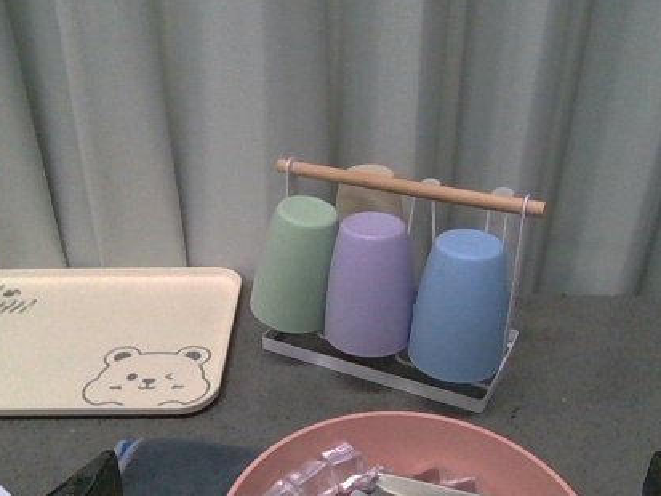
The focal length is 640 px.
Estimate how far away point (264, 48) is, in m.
0.622
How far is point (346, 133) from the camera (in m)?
0.702
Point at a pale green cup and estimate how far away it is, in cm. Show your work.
Location: (290, 284)
Edges: (283, 332), (304, 196)
Span in the image = √((304 - 283)² + (332 - 196)²) = 138 px
Physical span ≈ 12.3 cm
Distance from the camera = focal length · physical span / span in the image = 640 · 12.3 / 138 = 57.0 cm
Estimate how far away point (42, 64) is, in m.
0.662
